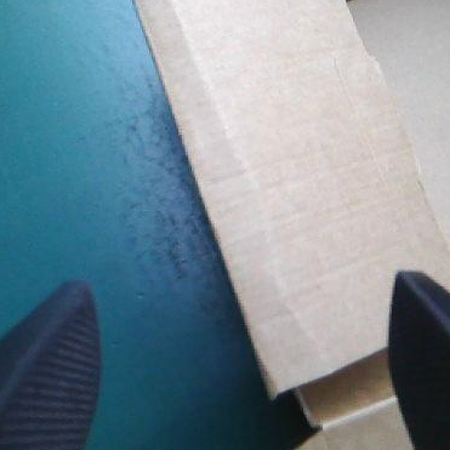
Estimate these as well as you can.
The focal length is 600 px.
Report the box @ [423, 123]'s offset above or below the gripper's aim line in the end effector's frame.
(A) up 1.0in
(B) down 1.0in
(B)
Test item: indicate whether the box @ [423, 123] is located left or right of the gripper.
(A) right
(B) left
(A)
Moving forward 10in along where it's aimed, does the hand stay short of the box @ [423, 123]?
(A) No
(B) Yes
(A)
